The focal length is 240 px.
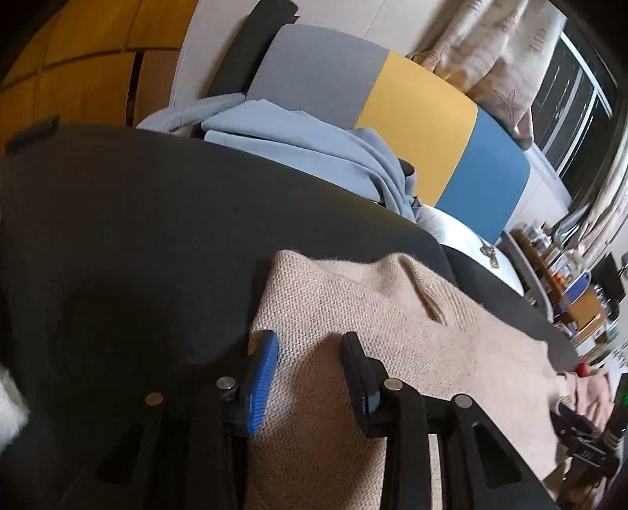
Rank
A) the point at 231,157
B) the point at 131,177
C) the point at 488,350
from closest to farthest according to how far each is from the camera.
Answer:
1. the point at 488,350
2. the point at 131,177
3. the point at 231,157

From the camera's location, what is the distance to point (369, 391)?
0.073 meters

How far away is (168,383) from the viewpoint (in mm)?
93

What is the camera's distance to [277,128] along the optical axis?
50.9 cm

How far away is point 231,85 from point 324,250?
88.2 centimetres

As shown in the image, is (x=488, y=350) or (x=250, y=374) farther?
(x=488, y=350)

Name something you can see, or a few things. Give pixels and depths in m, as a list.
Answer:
- dark counter [130, 234]: 0.138 m

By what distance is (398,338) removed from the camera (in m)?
0.133

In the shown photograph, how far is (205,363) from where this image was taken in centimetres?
10.8

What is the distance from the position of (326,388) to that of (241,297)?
7.5cm

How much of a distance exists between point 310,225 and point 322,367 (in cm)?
14.1

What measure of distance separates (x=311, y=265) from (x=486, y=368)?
0.508 feet

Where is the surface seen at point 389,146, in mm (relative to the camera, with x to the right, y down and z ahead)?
(271, -421, 702)

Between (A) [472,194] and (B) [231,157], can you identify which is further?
(A) [472,194]

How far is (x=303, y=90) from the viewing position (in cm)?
64.2

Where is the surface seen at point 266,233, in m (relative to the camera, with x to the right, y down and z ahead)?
(-0.035, -0.030, 0.190)

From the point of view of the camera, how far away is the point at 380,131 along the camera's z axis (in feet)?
2.230

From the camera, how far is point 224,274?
0.149 metres
